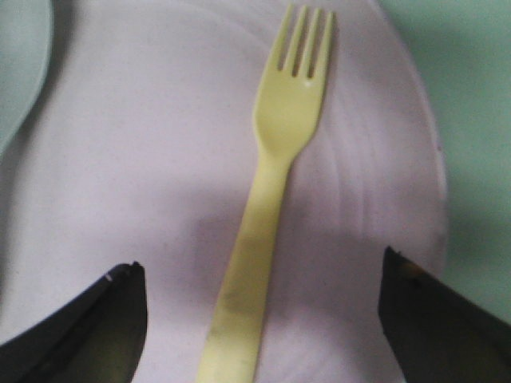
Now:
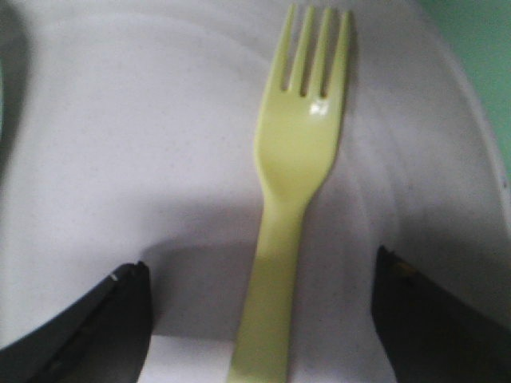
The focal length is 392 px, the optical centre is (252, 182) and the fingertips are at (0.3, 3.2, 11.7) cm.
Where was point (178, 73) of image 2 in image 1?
[196, 50]
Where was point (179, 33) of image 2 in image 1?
[199, 17]
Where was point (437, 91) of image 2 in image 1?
[394, 78]
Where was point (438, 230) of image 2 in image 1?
[391, 189]
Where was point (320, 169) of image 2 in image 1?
[305, 132]
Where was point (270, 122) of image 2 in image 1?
[268, 94]
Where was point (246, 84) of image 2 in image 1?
[250, 64]
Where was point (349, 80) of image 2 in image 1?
[330, 67]
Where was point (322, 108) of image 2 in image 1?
[309, 86]
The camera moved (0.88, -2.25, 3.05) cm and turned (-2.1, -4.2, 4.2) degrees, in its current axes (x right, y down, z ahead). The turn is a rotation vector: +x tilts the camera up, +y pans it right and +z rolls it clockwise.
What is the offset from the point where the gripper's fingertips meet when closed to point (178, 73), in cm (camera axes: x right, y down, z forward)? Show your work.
Same point in image 1: (196, 50)
Lens distortion: small
With the camera's turn undone = (196, 50) rotated by (2.1, 4.2, -4.2) degrees = (214, 38)
Parallax in x = 214 - 178 = 36 px
Pixels from centre = 214 - 252 = -38 px
Depth = (focal length × move right - pixels from centre × move ahead) / parallax = (392 × 0.88 - (-38) × 3.05) / 36 = (344.96 - (-115.9)) / 36 = 460.86 / 36 = 12.8 cm
Right of the camera = (x - centre x) × depth / focal length = (178 - 252) × 12.8 / 392 = -2.4 cm
Down from the camera = (y - centre y) × depth / focal length = (73 - 182) × 12.8 / 392 = -3.6 cm
Offset = (right, down, depth) - fingertips = (-2.4, -3.6, 12.8) - (0.3, 3.2, 11.7) = (-2.7, -6.8, 1.1) cm
Is that point where the fingertips would close? no
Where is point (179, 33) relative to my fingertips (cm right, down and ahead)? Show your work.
Same point in image 1: (199, 17)
Lens distortion: small
With the camera's turn undone = (199, 17) rotated by (2.1, 4.2, -4.2) degrees = (215, 5)
Parallax in x = 215 - 179 = 36 px
Pixels from centre = 215 - 252 = -37 px
Depth = (focal length × move right - pixels from centre × move ahead) / parallax = (392 × 0.88 - (-37) × 3.05) / 36 = (344.96 - (-112.85)) / 36 = 457.81 / 36 = 12.7 cm
Right of the camera = (x - centre x) × depth / focal length = (179 - 252) × 12.7 / 392 = -2.4 cm
Down from the camera = (y - centre y) × depth / focal length = (33 - 182) × 12.7 / 392 = -4.8 cm
Offset = (right, down, depth) - fingertips = (-2.4, -4.8, 12.7) - (0.3, 3.2, 11.7) = (-2.7, -8.0, 1.0) cm
Is that point where the fingertips would close? no
